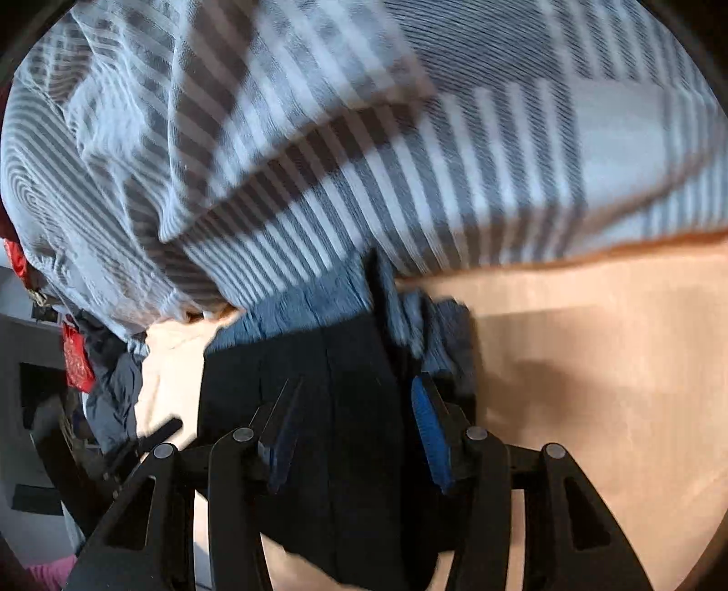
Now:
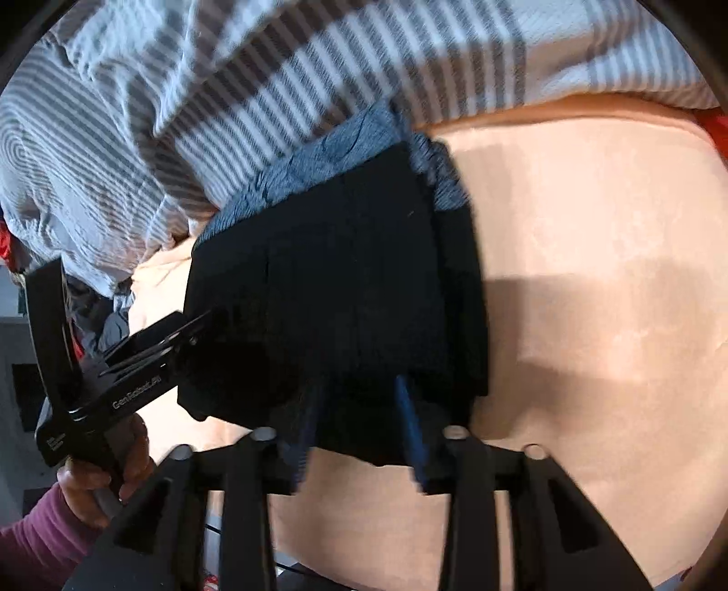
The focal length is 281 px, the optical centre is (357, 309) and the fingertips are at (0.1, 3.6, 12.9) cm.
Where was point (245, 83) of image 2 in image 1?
[252, 214]
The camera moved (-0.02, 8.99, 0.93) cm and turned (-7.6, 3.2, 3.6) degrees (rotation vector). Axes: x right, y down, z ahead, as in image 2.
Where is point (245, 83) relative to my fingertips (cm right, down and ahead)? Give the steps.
Same point in image 1: (252, 214)
Lens distortion: too large to triangulate
Depth ~ 14.6 cm
Right of the camera ~ -8.3 cm
Down from the camera ~ -16.9 cm
From the fingertips = (right, down, depth) - fingertips = (-8.3, -16.9, 14.6) - (0.1, 3.6, 12.9) = (-8.4, -20.5, 1.7) cm
Between the fingers? no
